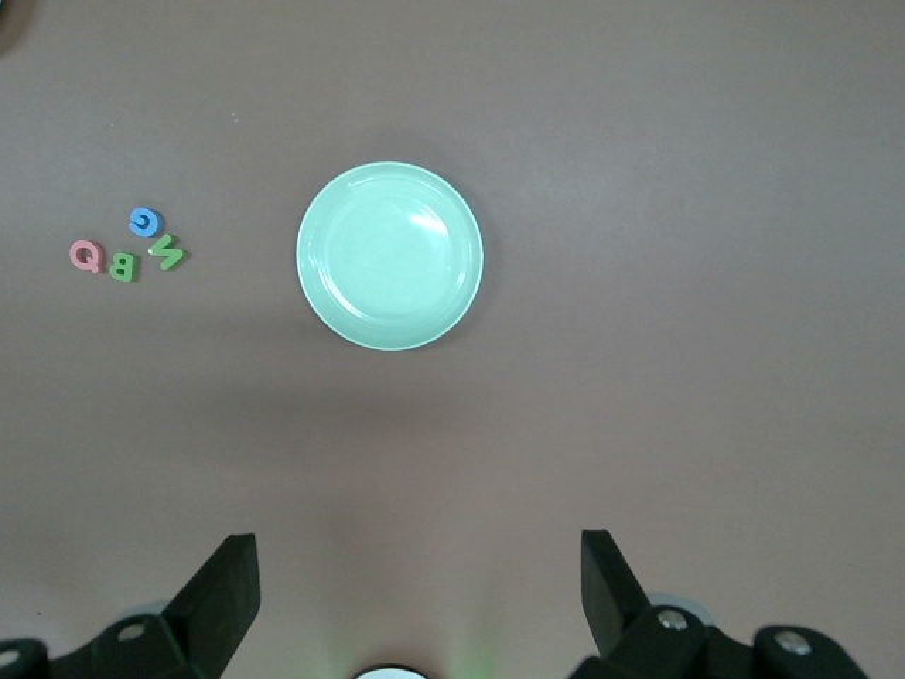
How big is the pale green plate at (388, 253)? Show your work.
Real size ≈ 19.8 cm
Edges: (390, 161), (390, 350)
Size in pixels = 350 − 161 = 189 px
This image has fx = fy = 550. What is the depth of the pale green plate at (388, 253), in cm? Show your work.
Depth = focal length × real size / size in pixels = 550 × 19.8 / 189 = 57.6 cm
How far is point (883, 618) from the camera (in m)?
0.667
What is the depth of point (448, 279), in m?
0.604
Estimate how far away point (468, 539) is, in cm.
66.1
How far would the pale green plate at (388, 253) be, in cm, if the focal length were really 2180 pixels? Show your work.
Depth = focal length × real size / size in pixels = 2180 × 19.8 / 189 = 228.4 cm
